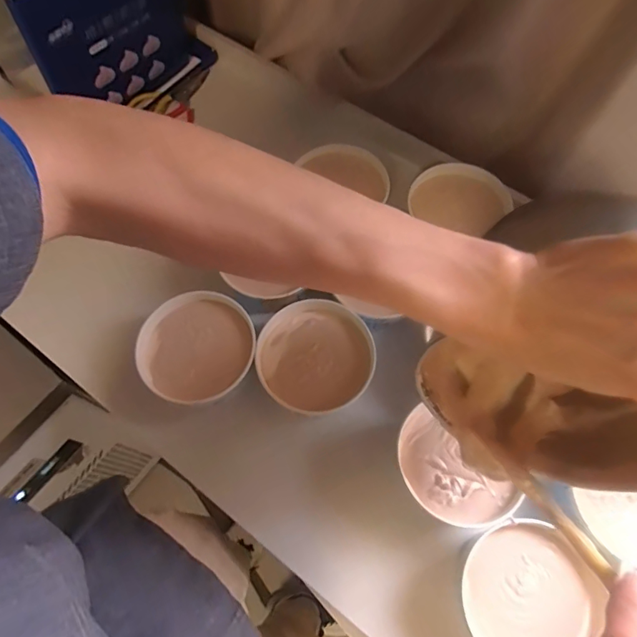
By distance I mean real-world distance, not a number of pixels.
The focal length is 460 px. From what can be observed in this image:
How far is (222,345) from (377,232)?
17.38 inches

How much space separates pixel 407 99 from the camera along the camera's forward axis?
826 mm

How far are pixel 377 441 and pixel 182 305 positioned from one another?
33.3 cm

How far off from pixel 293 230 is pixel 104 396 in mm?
730

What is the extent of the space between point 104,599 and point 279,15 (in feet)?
2.961

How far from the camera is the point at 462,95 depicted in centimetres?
79.5

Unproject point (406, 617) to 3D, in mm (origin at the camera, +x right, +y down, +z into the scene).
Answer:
(109, 373, 573)

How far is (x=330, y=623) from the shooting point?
3.803 feet

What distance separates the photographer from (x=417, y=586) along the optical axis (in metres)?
0.583

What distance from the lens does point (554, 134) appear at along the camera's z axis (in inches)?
29.21

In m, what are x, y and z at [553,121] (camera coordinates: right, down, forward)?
(0.380, -0.318, 0.743)

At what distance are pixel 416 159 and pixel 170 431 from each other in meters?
0.627

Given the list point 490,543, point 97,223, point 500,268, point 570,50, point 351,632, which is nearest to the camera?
point 97,223

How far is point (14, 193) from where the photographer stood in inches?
7.45

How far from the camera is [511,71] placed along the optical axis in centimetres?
71.6

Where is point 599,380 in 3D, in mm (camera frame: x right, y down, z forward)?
(146, 32, 238)

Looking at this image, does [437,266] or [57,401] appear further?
[57,401]

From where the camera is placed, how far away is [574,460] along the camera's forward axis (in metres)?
0.436

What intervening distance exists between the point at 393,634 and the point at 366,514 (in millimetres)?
139

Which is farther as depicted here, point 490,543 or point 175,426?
point 175,426

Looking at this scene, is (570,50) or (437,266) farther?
(570,50)

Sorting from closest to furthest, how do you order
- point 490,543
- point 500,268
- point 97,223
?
point 97,223
point 500,268
point 490,543

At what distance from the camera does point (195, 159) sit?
0.738 ft
